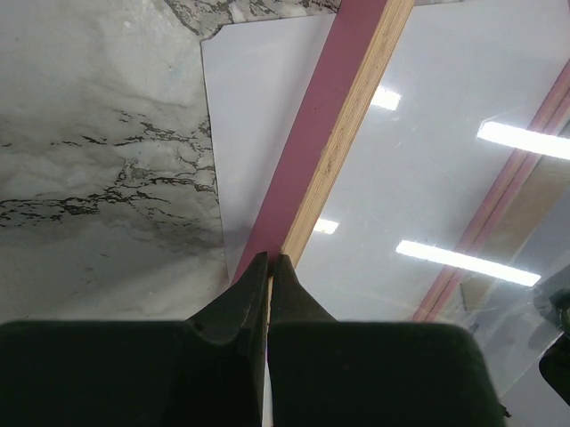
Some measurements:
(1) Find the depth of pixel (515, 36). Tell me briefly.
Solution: 22.0 centimetres.
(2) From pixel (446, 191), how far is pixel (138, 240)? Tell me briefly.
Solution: Close to 23.4 centimetres.
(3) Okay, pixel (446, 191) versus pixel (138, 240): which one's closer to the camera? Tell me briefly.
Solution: The closer one is pixel (138, 240).
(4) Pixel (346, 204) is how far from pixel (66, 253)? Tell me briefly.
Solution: ~14.2 centimetres
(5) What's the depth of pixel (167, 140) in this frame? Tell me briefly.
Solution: 11.2 centimetres from the camera.
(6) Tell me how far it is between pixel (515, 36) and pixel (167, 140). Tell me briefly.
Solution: They're about 23.1 centimetres apart.
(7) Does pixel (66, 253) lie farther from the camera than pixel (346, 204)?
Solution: No.
